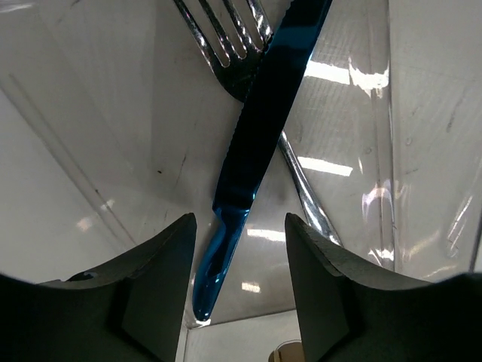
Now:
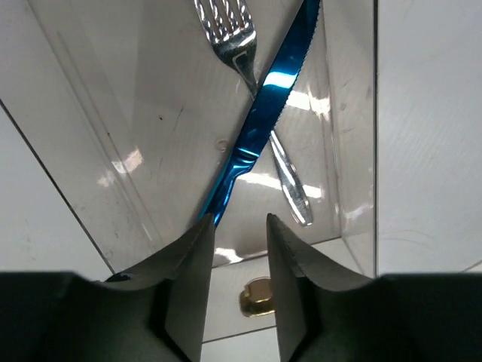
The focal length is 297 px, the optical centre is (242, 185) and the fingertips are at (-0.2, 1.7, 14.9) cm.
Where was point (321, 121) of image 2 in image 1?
[377, 162]
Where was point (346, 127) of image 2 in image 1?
[412, 167]
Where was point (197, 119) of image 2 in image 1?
[205, 169]
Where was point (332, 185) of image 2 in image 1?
[386, 237]
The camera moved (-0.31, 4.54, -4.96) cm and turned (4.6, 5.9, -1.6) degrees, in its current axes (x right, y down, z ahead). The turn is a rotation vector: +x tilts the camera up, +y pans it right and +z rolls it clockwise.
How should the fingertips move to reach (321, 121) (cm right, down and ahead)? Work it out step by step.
In image 1: (377, 162)
Lens distortion: small
With the camera's turn undone = (377, 162) rotated by (-4.6, -5.9, 1.6) degrees = (342, 190)
Shift in y = 190 − 121 = 69 px
Pixels from centre = 190 − 185 = 5 px
Depth = (focal length × move down − pixels from centre × move ahead) / shift = (297 × 4.54 − 5 × (-4.96)) / 69 = (1348.38 − (-24.8)) / 69 = 1373.18 / 69 = 19.9 cm
Right of the camera ≈ 5.4 cm
Down from the camera ≈ -4.4 cm
Offset = (right, down, depth) − fingertips = (5.4, -4.4, 19.9) − (-0.2, 1.7, 14.9) = (5.6, -6.1, 5.0) cm
Between the fingers? no
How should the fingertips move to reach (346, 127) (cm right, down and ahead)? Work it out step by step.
In image 1: (412, 167)
Lens distortion: small
With the camera's turn undone = (412, 167) rotated by (-4.6, -5.9, 1.6) degrees = (373, 195)
Shift in y = 195 − 127 = 68 px
Pixels from centre = 195 − 185 = 10 px
Depth = (focal length × move down − pixels from centre × move ahead) / shift = (297 × 4.54 − 10 × (-4.96)) / 68 = (1348.38 − (-49.6)) / 68 = 1397.98 / 68 = 20.6 cm
Right of the camera = (x − centre x) × depth / focal length = (346 − 242) × 20.6 / 297 = 7.2 cm
Down from the camera = (y − centre y) × depth / focal length = (127 − 185) × 20.6 / 297 = -4.0 cm
Offset = (right, down, depth) − fingertips = (7.2, -4.0, 20.6) − (-0.2, 1.7, 14.9) = (7.4, -5.7, 5.7) cm
Between the fingers? no
